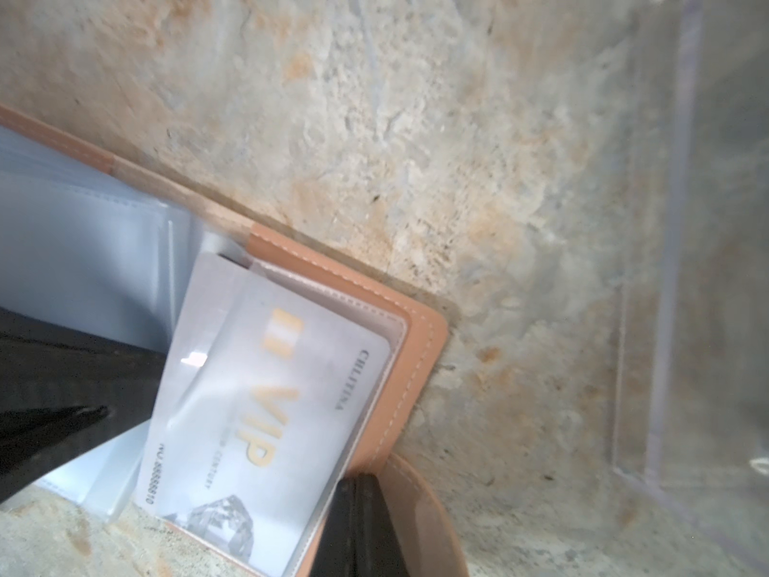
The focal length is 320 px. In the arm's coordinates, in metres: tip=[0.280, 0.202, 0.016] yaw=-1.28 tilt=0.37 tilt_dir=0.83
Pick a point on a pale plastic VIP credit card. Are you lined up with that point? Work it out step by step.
Pale plastic VIP credit card: at (270, 409)
Going straight down, the gripper lands at: (364, 475)
Error right in the picture: about -0.027 m
Error up in the picture: about 0.022 m
Picture right, in the arm's axes = (cos(yaw), sin(yaw)) = (cos(-1.28), sin(-1.28)) = (0.287, -0.958)
Picture up, in the arm's axes = (-sin(yaw), cos(yaw)) = (0.958, 0.287)
Move = error right * picture right + error up * picture up = -0.027 * (0.287, -0.958) + 0.022 * (0.958, 0.287) = (0.013, 0.032) m
Target = tip + move = (0.280, 0.202) + (0.013, 0.032) = (0.293, 0.234) m
Length of the move = sqrt(0.013^2 + 0.032^2) = 0.035 m
Lined up (within 0.02 m)? 0.035 >= 0.02, so no
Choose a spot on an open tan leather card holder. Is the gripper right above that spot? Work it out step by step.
Open tan leather card holder: at (414, 359)
Going straight down, the gripper lands at: (364, 475)
Error right in the picture: about 0.014 m
Error up in the picture: about 0.037 m
Picture right, in the arm's axes = (cos(yaw), sin(yaw)) = (cos(-1.28), sin(-1.28)) = (0.287, -0.958)
Picture up, in the arm's axes = (-sin(yaw), cos(yaw)) = (0.958, 0.287)
Move = error right * picture right + error up * picture up = 0.014 * (0.287, -0.958) + 0.037 * (0.958, 0.287) = (0.039, -0.003) m
Target = tip + move = (0.280, 0.202) + (0.039, -0.003) = (0.319, 0.199) m
Length of the move = sqrt(0.039^2 + (-0.003)^2) = 0.039 m
Lined up (within 0.02 m)? 0.039 >= 0.02, so no
